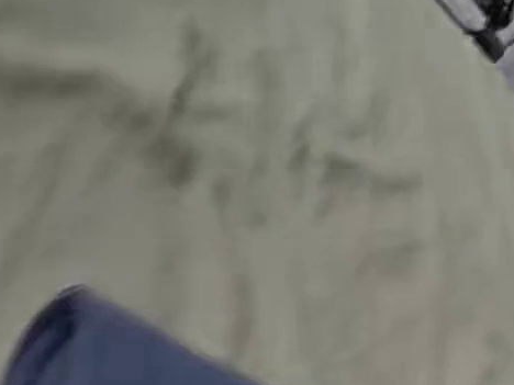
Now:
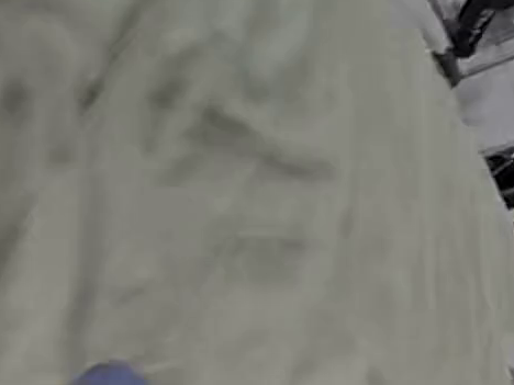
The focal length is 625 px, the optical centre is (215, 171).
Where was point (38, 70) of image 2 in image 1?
[226, 164]
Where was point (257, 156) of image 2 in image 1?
[370, 183]
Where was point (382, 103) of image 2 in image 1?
[446, 105]
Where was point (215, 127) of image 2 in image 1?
[336, 170]
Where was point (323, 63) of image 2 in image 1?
[393, 87]
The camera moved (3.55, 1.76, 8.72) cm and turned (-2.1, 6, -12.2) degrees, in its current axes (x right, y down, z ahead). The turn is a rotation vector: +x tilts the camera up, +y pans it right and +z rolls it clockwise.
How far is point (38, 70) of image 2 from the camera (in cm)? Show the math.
In image 1: (226, 164)
Lens distortion: small
Corrected for the turn = (226, 164) rotated by (2.1, -6, 12.2) degrees = (165, 137)
Disparity in x = 165 − 38 = 127 px
Pixels from centre = 165 − 215 = -50 px
Depth = (focal length × move right − pixels from centre × move ahead) / disparity = (625 × 3.55 − (-50) × 8.72) / 127 = (2218.75 − (-436)) / 127 = 2654.75 / 127 = 20.9 cm
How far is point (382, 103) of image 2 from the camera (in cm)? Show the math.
In image 1: (446, 105)
Lens distortion: too large to triangulate
Estimated depth ≈ 61.8 cm
